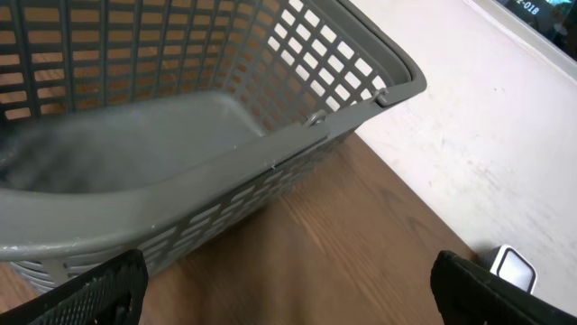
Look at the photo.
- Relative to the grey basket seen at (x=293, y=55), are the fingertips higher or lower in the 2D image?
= lower
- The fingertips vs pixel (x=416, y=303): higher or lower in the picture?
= higher
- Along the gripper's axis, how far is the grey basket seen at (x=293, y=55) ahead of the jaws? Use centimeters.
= 39.5
